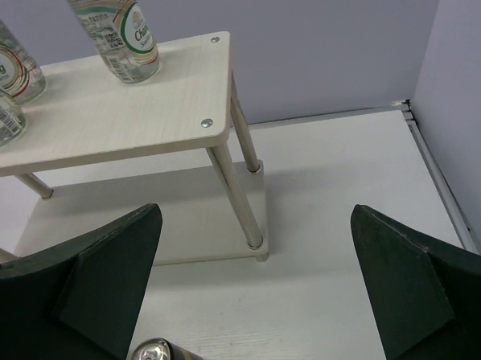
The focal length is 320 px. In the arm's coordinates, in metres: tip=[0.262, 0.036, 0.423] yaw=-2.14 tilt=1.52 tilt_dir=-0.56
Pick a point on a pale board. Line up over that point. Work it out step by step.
Pale board: pixel (90, 118)
Spot straight below the gripper: (305, 349)
Gap right in the picture: about -0.203 m
Gap up in the picture: about 0.184 m
Picture right, in the arm's axes = (cos(yaw), sin(yaw)) = (cos(-2.14), sin(-2.14)) = (-0.539, -0.842)
Picture up, in the arm's axes = (-sin(yaw), cos(yaw)) = (0.842, -0.539)
Move = gap right * picture right + gap up * picture up = -0.203 * (-0.539, -0.842) + 0.184 * (0.842, -0.539) = (0.264, 0.072) m
Goal = tip + move = (0.262, 0.036) + (0.264, 0.072) = (0.526, 0.108) m
Distance to move = sqrt(0.264^2 + 0.072^2) = 0.274 m
Lined up before moving (within 0.02 m)? 0.274 >= 0.02, so no
